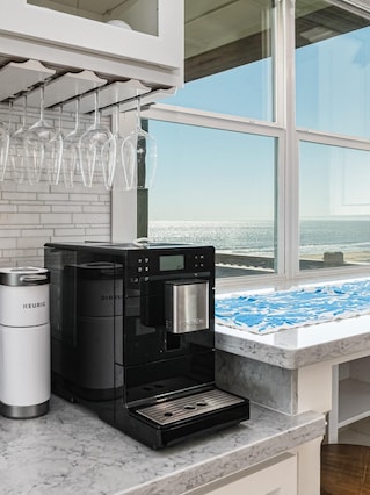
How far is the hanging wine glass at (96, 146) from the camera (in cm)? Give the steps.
Endpoints: (96, 91), (90, 187)
True span ≈ 28.7 cm
Span in the image = sqrt((96 - 90)^2 + (187 - 91)^2) = 96 px
Focal length ≈ 530 px
Distance = focal length * true span / span in the image = 530 * 28.7 / 96 = 158.4 cm
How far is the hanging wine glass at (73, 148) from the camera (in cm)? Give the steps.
Endpoints: (76, 98), (69, 187)
True span ≈ 27.4 cm
Span in the image = sqrt((76 - 69)^2 + (187 - 98)^2) = 89 px
Distance = focal length * true span / span in the image = 530 * 27.4 / 89 = 163.2 cm
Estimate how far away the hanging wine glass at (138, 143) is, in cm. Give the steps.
Endpoints: (137, 97), (144, 188)
True span ≈ 28.0 cm
Span in the image = sqrt((144 - 137)^2 + (188 - 97)^2) = 91 px
Distance = focal length * true span / span in the image = 530 * 28.0 / 91 = 163.1 cm
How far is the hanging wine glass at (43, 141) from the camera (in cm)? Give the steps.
Endpoints: (42, 85), (42, 179)
True span ≈ 26.0 cm
Span in the image = 179 - 85 = 94 px
Distance = focal length * true span / span in the image = 530 * 26.0 / 94 = 146.6 cm
